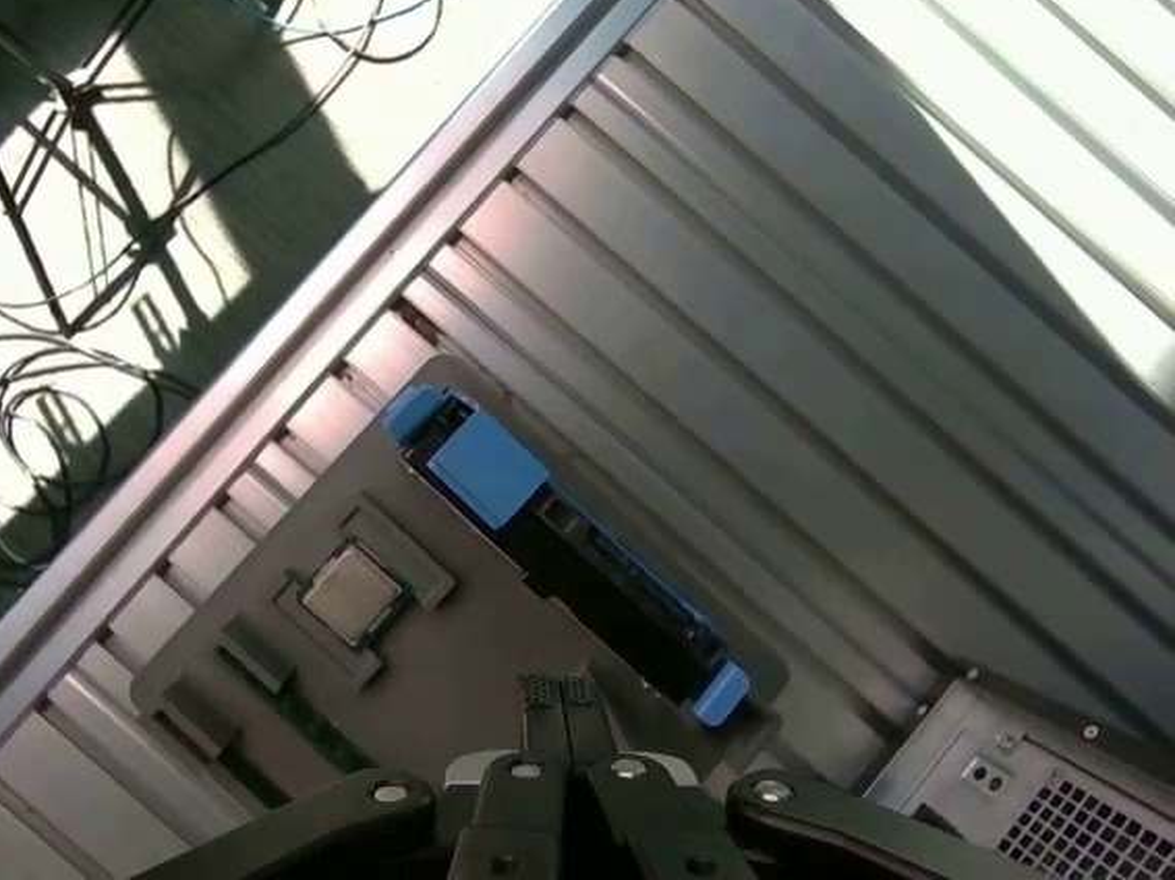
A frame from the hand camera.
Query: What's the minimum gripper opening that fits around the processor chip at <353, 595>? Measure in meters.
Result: 0.034 m.
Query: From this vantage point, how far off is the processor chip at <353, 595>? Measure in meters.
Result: 0.349 m.
